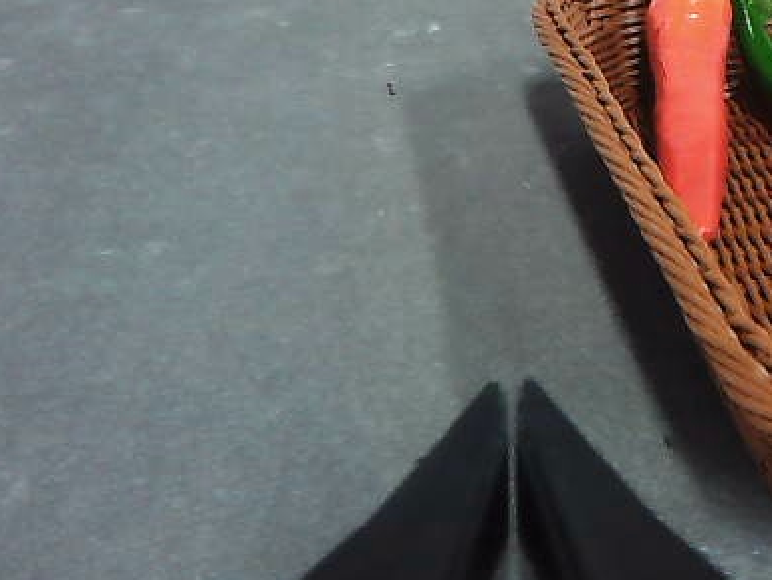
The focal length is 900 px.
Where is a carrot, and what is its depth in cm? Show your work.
Position in the image: (689, 10)
Edges: (655, 107), (725, 107)
Span in the image = 725 − 655 = 70 px
True span ≈ 2.8 cm
Depth = focal length × true span ÷ span in the image = 900 × 2.8 ÷ 70 = 36.0 cm
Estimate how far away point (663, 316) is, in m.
0.324
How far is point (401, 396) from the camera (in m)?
0.291
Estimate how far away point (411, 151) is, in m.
0.423
